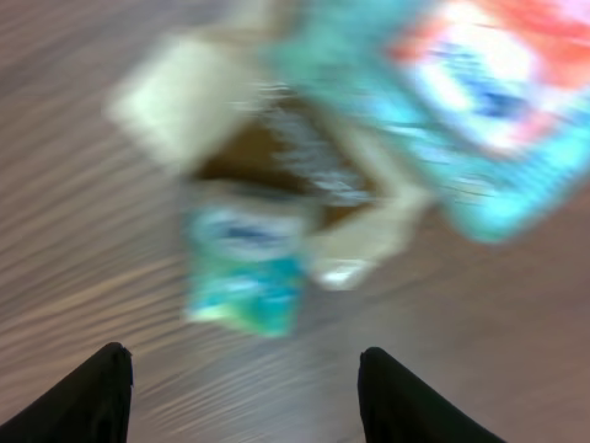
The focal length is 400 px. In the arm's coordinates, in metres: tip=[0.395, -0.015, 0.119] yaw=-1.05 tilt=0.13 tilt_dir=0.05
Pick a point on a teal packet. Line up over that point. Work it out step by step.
Teal packet: pixel (251, 222)
Spot straight below the gripper: (243, 241)
Offset right in the picture ≈ 0.003 m
Offset up in the picture ≈ 0.010 m
Picture right, in the arm's axes = (cos(yaw), sin(yaw)) = (cos(-1.05), sin(-1.05)) = (0.498, -0.867)
Picture up, in the arm's axes = (-sin(yaw), cos(yaw)) = (0.867, 0.498)
Move = offset right * picture right + offset up * picture up = 0.003 * (0.498, -0.867) + 0.010 * (0.867, 0.498) = (0.010, 0.002) m
Goal = tip + move = (0.395, -0.015) + (0.010, 0.002) = (0.405, -0.013) m
Distance to move = sqrt(0.010^2 + 0.002^2) = 0.010 m
Lined up already (within 0.02 m)? 0.010 < 0.02, so yes
